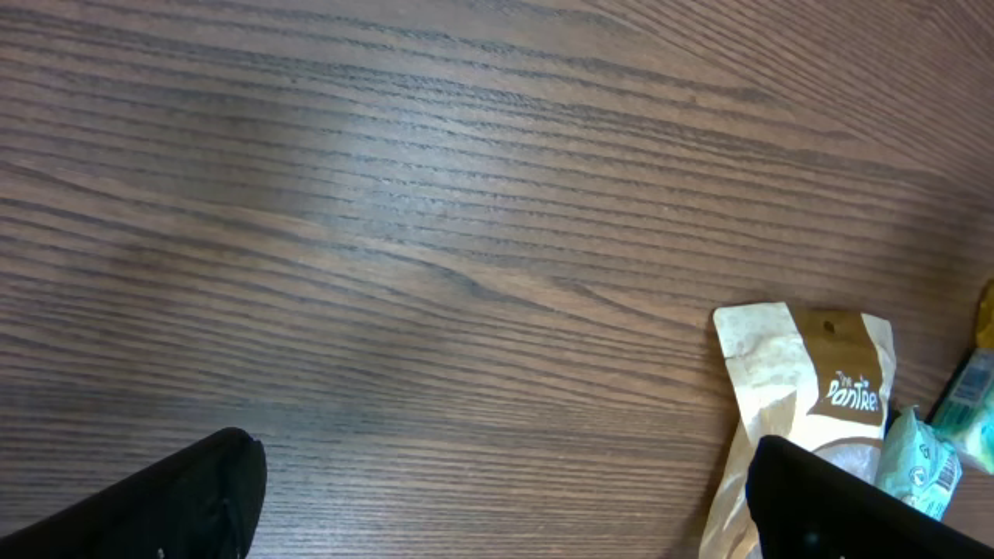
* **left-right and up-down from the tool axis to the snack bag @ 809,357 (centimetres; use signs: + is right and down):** [16, 8]
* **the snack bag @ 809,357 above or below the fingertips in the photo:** above
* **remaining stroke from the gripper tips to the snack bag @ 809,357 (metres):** 0.14
